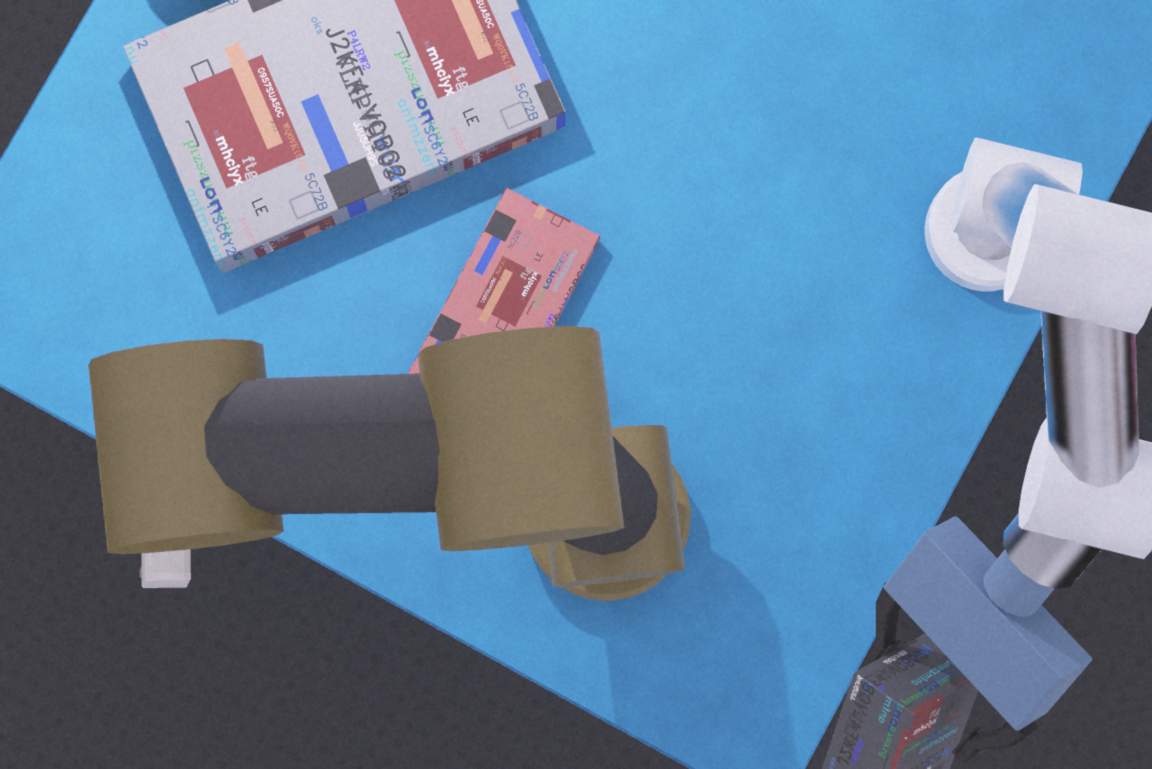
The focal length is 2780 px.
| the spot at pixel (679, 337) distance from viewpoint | 227 cm |
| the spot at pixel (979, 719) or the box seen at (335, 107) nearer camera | the box seen at (335, 107) |
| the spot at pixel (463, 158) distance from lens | 224 cm |
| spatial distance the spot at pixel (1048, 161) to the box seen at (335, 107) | 57 cm |
